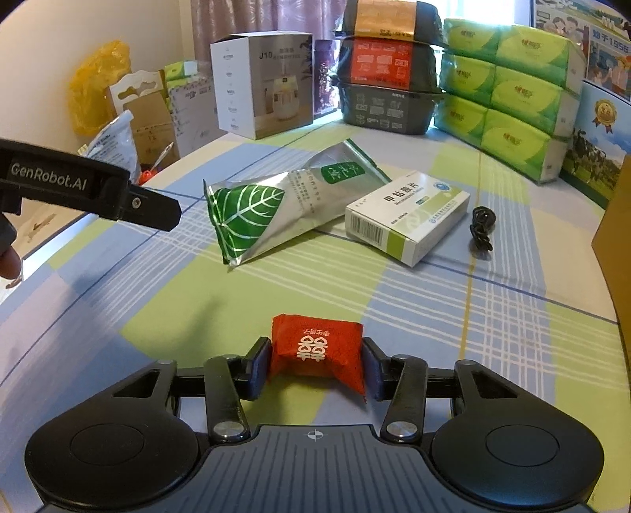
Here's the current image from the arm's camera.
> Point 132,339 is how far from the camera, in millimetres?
Its depth is about 176 mm.
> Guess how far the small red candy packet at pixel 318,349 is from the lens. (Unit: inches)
The camera is 4.9 in from the small red candy packet at pixel 318,349.
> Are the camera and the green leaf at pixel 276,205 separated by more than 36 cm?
No
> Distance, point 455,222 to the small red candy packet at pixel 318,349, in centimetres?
Close to 21.1 cm.
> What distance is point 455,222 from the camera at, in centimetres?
Roughly 26.3 cm.
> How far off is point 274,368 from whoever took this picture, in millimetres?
The camera is 129 mm from point 274,368.
